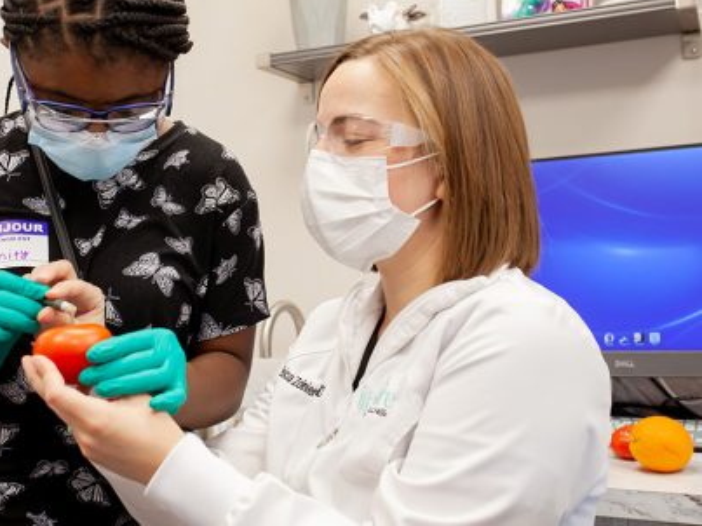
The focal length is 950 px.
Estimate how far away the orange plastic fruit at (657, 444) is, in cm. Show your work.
Edges: (629, 444), (693, 444)
True size ≈ 10.8 cm
Size in the image = 693 - 629 = 64 px
Depth = focal length · true size / size in the image = 950 · 10.8 / 64 = 160.3 cm
